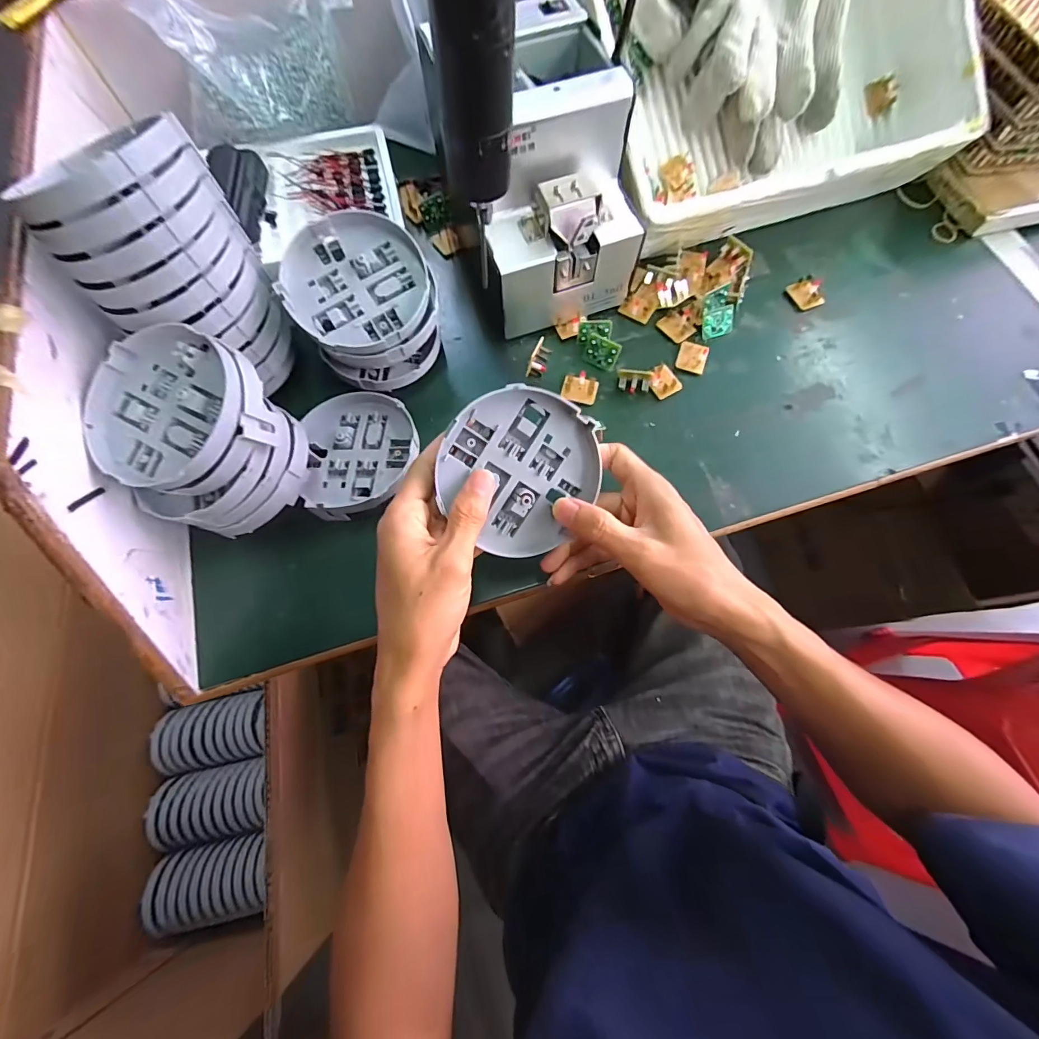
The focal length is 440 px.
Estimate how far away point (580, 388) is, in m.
0.385
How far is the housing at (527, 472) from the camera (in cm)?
28.3
